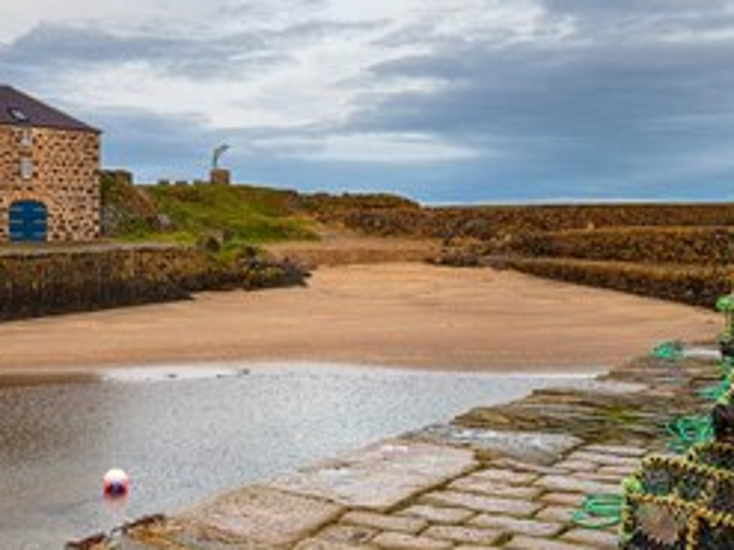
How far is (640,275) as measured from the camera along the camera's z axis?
28270 mm

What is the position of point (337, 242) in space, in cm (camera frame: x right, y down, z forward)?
(-148, -158, 4552)

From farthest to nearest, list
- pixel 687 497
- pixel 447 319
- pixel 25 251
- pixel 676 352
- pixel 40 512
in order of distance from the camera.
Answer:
pixel 25 251, pixel 447 319, pixel 676 352, pixel 40 512, pixel 687 497

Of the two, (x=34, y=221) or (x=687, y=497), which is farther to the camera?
(x=34, y=221)

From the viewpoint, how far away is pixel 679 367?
12974mm

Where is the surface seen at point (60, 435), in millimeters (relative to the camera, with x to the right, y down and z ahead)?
(-3776, 1966, 11699)

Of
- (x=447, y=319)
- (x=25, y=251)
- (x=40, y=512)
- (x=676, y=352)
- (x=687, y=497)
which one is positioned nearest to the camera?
(x=687, y=497)

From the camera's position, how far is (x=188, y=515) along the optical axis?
5926 millimetres

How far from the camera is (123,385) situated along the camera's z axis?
15400mm

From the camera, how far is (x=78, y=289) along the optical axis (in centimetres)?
2611

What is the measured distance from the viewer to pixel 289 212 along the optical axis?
53.5 meters

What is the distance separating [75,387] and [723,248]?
22308 millimetres

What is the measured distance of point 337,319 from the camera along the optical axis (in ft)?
79.5

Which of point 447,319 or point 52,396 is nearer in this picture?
point 52,396

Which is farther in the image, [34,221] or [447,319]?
[34,221]

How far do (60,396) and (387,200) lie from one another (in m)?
41.8

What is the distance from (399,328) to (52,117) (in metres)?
21.2

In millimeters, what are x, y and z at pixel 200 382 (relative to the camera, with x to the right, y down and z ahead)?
(-2760, 1750, 15748)

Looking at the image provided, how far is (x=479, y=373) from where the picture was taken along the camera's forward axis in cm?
1639

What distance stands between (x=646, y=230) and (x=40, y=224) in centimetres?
2259

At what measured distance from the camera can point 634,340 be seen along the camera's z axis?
1957 cm

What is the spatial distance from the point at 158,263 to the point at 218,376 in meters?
13.8

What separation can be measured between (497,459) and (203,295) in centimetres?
2338
